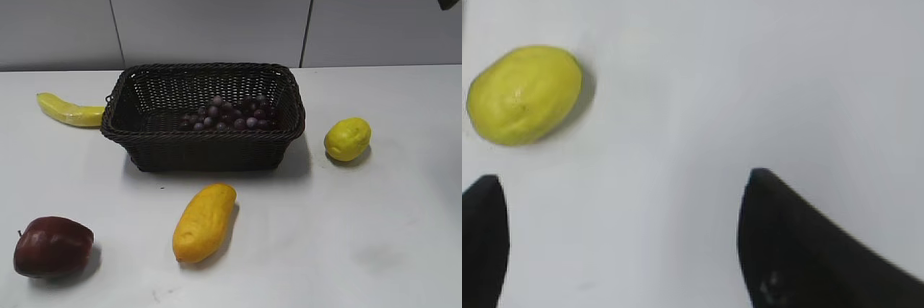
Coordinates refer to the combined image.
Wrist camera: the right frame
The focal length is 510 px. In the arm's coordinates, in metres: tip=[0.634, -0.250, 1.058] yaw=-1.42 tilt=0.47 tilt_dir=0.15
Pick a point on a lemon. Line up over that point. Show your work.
Lemon: at (523, 95)
Where the gripper would land: (621, 157)
Offset right in the picture: about -0.061 m
Offset up in the picture: about 0.043 m
Picture right, in the arm's axes = (cos(yaw), sin(yaw)) = (cos(-1.42), sin(-1.42)) = (0.150, -0.989)
Picture up, in the arm's axes = (-sin(yaw), cos(yaw)) = (0.989, 0.150)
Move = offset right * picture right + offset up * picture up = -0.061 * (0.150, -0.989) + 0.043 * (0.989, 0.150) = (0.033, 0.067) m
Goal = tip + move = (0.634, -0.250) + (0.033, 0.067) = (0.667, -0.183) m
Distance to move = sqrt(0.033^2 + 0.067^2) = 0.075 m
Already lined up (within 0.02 m)? 0.075 >= 0.02, so no
